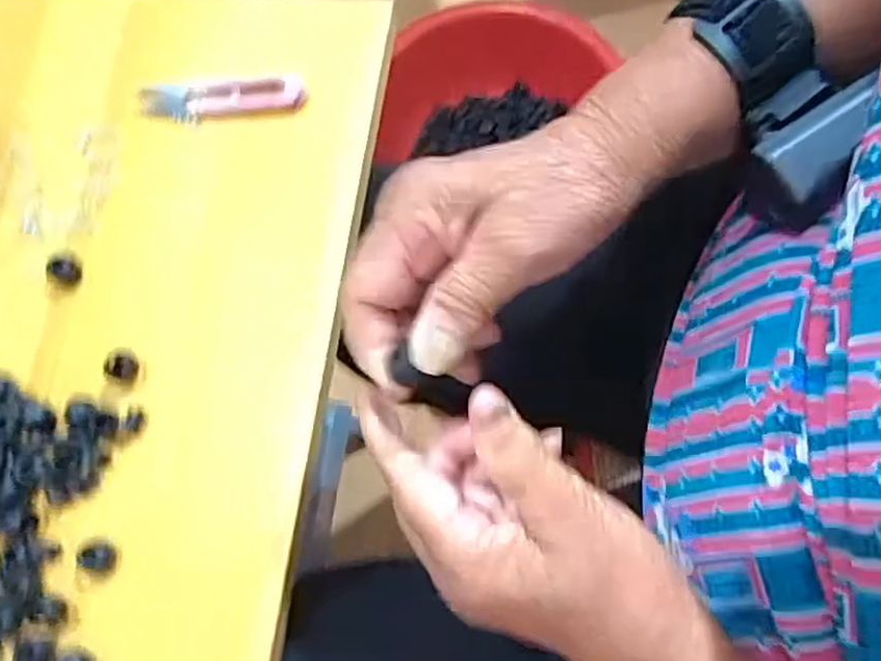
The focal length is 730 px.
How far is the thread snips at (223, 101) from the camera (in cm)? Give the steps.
Edge pixels: (141, 106), (307, 91)
Actual span ≈ 9.7 cm
Apparent span = √((307 - 141)² + (106 - 91)²) = 167 px
Depth = focal length × actual span / apparent span = 730 × 9.7 / 167 = 42.4 cm
